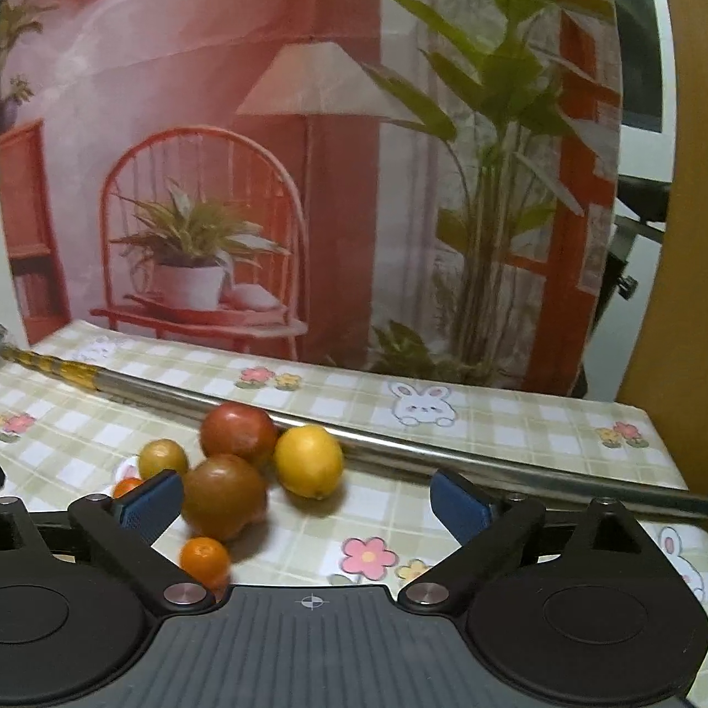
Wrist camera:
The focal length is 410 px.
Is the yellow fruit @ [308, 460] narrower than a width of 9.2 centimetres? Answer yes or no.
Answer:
yes
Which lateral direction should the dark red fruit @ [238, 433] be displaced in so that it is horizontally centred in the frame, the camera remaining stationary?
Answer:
right
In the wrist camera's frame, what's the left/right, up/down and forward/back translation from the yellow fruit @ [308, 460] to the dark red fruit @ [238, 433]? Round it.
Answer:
left 6 centimetres / up 2 centimetres / forward 2 centimetres
